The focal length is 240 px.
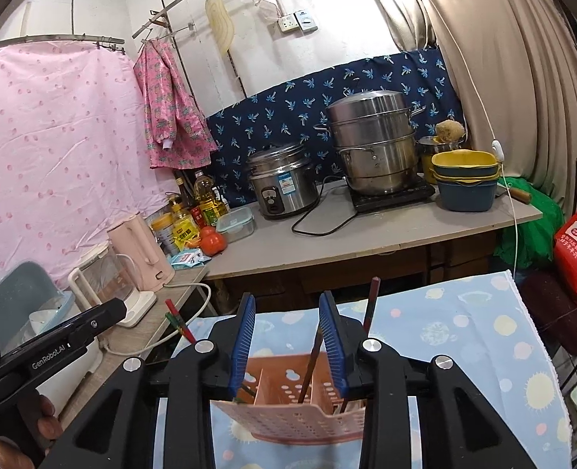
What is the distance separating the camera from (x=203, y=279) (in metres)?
0.73

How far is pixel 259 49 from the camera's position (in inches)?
37.89

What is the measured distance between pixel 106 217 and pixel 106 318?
2.797 ft

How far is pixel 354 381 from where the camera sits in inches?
2.52

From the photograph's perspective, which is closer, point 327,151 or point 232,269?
point 232,269

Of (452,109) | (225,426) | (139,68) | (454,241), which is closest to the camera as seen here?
(225,426)

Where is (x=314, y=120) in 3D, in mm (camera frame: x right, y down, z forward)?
(114, -505, 1002)

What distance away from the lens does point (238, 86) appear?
1.07m

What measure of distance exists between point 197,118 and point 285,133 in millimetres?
422

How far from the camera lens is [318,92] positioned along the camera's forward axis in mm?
932

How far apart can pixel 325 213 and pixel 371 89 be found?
0.60m

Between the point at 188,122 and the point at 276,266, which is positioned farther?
the point at 188,122

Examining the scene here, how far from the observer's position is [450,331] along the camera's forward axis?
1.058 ft

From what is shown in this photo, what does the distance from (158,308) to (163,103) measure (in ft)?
2.87

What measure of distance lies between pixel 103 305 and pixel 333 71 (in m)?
1.10

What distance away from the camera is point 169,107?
0.91 metres

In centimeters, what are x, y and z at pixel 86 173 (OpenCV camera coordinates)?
(-76.5, -23.6, 67.1)

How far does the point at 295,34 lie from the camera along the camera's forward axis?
0.90 m

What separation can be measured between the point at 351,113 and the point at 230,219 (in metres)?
0.59

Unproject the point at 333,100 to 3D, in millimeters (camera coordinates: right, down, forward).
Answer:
(197, -584, 939)

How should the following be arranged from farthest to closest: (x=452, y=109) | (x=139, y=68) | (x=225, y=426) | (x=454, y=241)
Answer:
(x=139, y=68) → (x=452, y=109) → (x=454, y=241) → (x=225, y=426)

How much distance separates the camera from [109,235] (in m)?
0.59

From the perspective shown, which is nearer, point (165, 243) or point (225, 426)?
point (225, 426)
